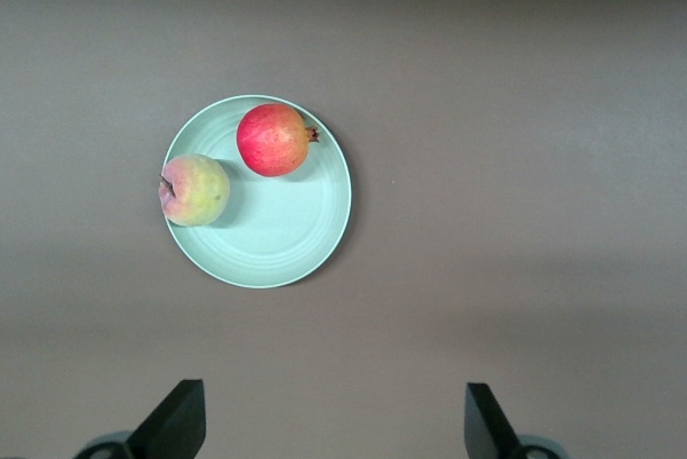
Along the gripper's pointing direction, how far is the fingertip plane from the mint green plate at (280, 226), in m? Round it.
Roughly 0.39m
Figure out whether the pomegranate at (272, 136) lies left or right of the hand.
Left
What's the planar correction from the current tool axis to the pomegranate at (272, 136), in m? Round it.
0.09m left and 0.12m up
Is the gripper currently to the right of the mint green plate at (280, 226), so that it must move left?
Yes
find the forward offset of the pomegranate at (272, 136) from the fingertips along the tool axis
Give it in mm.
Roughly 316mm
